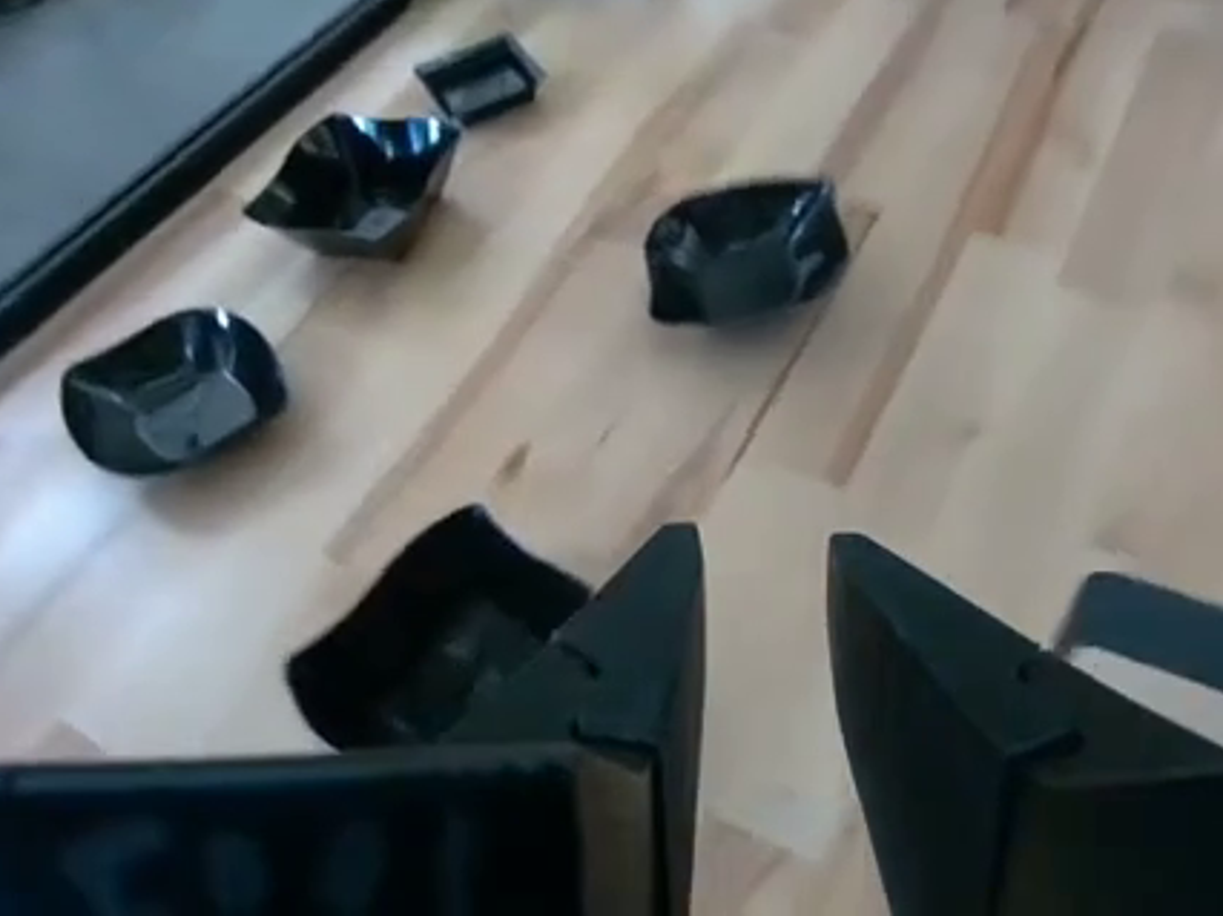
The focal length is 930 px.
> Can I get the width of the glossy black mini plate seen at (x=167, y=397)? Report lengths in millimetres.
87
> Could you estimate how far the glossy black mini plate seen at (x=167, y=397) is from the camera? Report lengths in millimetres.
398
